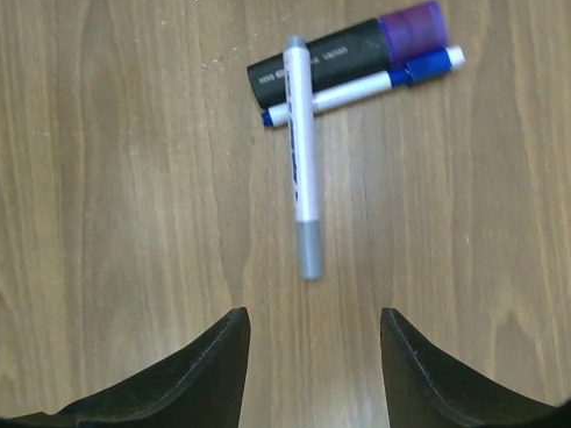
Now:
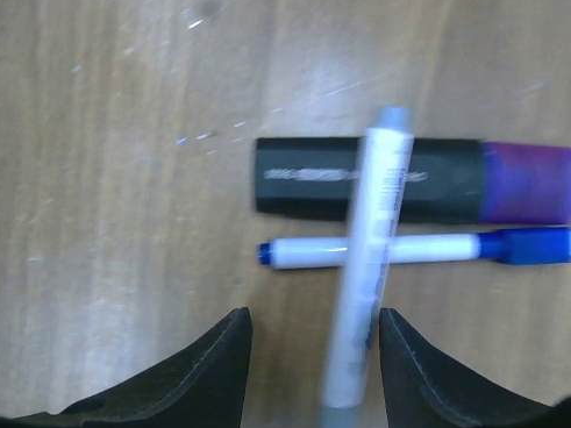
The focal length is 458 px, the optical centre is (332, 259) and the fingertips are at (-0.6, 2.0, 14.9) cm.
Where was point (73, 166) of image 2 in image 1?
[145, 95]
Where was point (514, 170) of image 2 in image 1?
[399, 27]
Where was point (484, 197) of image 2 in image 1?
[385, 46]
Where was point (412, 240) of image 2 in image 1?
[348, 88]
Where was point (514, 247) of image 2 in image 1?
[412, 71]
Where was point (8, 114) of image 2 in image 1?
[105, 74]
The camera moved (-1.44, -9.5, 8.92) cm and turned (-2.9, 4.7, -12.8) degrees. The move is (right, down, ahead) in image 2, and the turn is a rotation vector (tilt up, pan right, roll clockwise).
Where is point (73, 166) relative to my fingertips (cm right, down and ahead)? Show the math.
Match in image 1: (145, 95)
Lens distortion: small
With the camera's turn undone = (145, 95) rotated by (2.9, -4.7, 12.8) degrees = (142, 18)
Disparity in y = 18 - 166 = -148 px
Pixels from centre = 18 - 259 = -241 px
Depth = (focal length * move down - pixels from centre * move ahead) / disparity = (458 * (-9.5) - (-241) * 8.92) / (-148) = (-4351 - (-2149.72)) / (-148) = -2201.28 / (-148) = 14.9 cm
Right of the camera = (x - centre x) * depth / focal length = (73 - 332) * 14.9 / 458 = -8.4 cm
Down from the camera = (y - centre y) * depth / focal length = (166 - 259) * 14.9 / 458 = -3.0 cm
Offset = (right, down, depth) - fingertips = (-8.4, -3.0, 14.9) - (-0.6, 2.0, 14.9) = (-7.8, -5.0, 0.0) cm
Between the fingers? no
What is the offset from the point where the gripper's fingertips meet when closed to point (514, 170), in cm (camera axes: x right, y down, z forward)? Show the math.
Match in image 1: (399, 27)
Lens distortion: small
With the camera's turn undone = (399, 27) rotated by (2.9, -4.7, 12.8) degrees = (415, 18)
Disparity in y = 18 - 170 = -152 px
Pixels from centre = 18 - 259 = -241 px
Depth = (focal length * move down - pixels from centre * move ahead) / disparity = (458 * (-9.5) - (-241) * 8.92) / (-152) = (-4351 - (-2149.72)) / (-152) = -2201.28 / (-152) = 14.5 cm
Right of the camera = (x - centre x) * depth / focal length = (514 - 332) * 14.5 / 458 = 5.8 cm
Down from the camera = (y - centre y) * depth / focal length = (170 - 259) * 14.5 / 458 = -2.8 cm
Offset = (right, down, depth) - fingertips = (5.8, -2.8, 14.5) - (-0.6, 2.0, 14.9) = (6.4, -4.8, -0.4) cm
Between the fingers? no
